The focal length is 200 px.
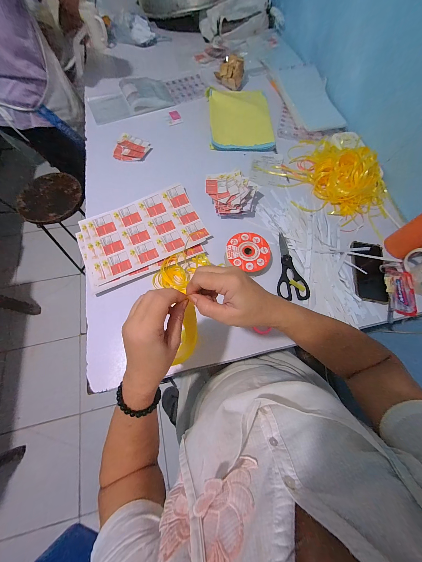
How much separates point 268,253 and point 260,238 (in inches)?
1.85

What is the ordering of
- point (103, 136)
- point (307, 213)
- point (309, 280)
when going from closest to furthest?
point (309, 280) < point (307, 213) < point (103, 136)

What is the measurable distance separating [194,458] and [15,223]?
2.012m

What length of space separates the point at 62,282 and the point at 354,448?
1.554m

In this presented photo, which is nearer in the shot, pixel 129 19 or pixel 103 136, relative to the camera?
pixel 103 136

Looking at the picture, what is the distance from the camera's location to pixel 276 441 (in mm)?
243

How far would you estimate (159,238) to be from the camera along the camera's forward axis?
55.5 centimetres

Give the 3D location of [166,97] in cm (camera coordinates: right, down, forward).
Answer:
(-17.0, -69.7, 76.1)

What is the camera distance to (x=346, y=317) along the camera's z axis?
48.2 centimetres

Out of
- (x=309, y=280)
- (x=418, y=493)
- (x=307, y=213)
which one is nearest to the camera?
(x=418, y=493)

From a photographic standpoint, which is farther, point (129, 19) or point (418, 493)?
point (129, 19)

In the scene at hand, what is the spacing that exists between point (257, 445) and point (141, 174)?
716 millimetres

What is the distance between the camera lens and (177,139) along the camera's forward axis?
0.703 meters

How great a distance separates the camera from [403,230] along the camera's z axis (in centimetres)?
52.7

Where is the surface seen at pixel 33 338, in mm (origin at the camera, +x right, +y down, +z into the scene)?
(-1065, 346, 1208)

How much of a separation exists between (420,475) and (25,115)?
127.7 cm

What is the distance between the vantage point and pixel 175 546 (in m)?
0.172

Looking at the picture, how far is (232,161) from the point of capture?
0.672 m

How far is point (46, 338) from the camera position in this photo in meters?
1.235

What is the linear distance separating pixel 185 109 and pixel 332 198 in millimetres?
630

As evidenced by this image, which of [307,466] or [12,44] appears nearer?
[307,466]

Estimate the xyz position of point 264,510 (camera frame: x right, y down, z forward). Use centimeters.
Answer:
(4.8, 20.7, 18.2)

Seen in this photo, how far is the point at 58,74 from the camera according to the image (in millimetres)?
732
